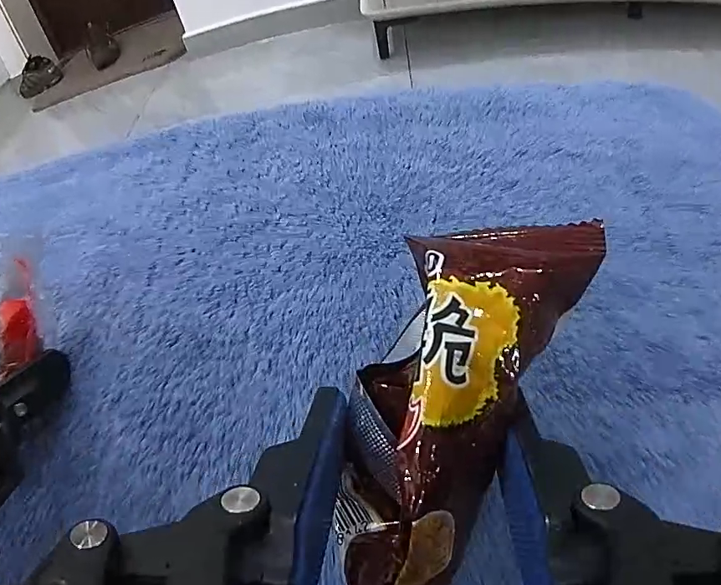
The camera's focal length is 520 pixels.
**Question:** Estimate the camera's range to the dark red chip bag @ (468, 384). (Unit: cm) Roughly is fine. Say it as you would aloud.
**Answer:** ten centimetres

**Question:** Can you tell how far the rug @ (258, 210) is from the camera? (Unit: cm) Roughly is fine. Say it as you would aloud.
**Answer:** twenty-two centimetres

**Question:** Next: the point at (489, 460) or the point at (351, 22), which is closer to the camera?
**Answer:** the point at (489, 460)

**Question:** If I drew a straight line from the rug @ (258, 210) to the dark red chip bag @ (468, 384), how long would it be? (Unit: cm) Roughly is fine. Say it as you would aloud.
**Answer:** fifteen centimetres

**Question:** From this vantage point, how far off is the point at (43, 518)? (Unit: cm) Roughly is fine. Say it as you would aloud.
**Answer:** sixteen centimetres

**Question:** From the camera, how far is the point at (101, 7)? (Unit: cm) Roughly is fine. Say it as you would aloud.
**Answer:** one hundred seventy-eight centimetres

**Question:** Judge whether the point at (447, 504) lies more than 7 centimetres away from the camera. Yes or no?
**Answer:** yes

